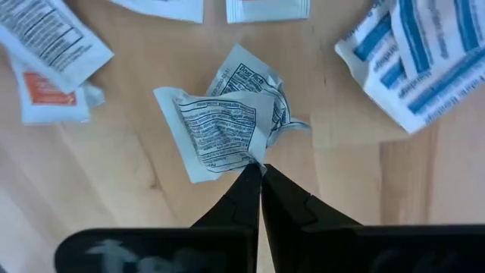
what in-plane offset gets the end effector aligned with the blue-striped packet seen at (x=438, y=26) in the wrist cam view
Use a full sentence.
The in-plane displacement between the gripper axis and the blue-striped packet seen at (x=438, y=26) amounts to 6.1 cm to the right and 6.2 cm up.
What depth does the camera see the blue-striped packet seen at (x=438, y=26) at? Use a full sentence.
In camera coordinates, the blue-striped packet seen at (x=438, y=26) has a depth of 8.8 cm.
